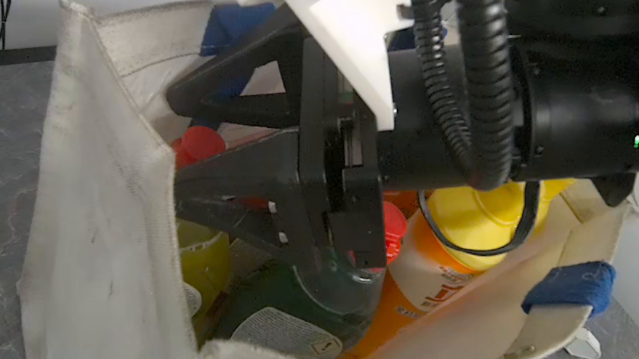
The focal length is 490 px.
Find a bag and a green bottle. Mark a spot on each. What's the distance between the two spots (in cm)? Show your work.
Bag: at (115, 307), depth ~ 19.7 cm
Green bottle: at (304, 313), depth ~ 28.0 cm
Difference across the image ~ 8.0 cm
Depth difference = 28.0 - 19.7 = 8.3 cm
Straight-line distance = sqrt(difference across the image**2 + depth difference**2) = sqrt(8.0**2 + 8.3**2) = 11.5 cm
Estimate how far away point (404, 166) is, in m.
0.19
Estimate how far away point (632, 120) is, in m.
0.17
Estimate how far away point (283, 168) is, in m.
0.17
